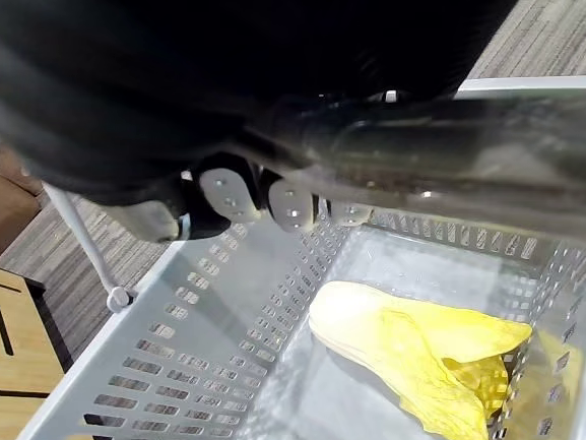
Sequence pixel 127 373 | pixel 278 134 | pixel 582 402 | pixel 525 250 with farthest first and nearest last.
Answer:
1. pixel 525 250
2. pixel 127 373
3. pixel 582 402
4. pixel 278 134

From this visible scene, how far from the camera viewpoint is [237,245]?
22.9 centimetres

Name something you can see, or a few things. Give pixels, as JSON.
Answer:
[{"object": "clear plastic basket", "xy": [180, 385]}]

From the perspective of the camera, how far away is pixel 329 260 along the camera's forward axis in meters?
0.33

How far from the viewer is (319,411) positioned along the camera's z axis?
10.44 inches

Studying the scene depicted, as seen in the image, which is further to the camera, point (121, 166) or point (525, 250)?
point (525, 250)

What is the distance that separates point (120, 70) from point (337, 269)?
1.006 feet

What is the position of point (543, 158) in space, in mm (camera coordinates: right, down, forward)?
(35, -9, 43)

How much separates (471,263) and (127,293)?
0.28 meters

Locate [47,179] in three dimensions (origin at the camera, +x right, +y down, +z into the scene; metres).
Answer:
(-0.054, -0.009, 0.068)

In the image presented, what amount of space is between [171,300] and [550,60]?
3.115 feet

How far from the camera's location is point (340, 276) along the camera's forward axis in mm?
330

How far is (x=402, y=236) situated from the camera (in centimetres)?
32.4

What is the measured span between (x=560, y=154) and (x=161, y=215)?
8.5 centimetres

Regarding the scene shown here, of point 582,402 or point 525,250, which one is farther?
point 525,250

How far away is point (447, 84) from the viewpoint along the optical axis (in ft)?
0.20

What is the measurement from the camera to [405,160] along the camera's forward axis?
53 millimetres

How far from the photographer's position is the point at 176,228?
0.09 metres
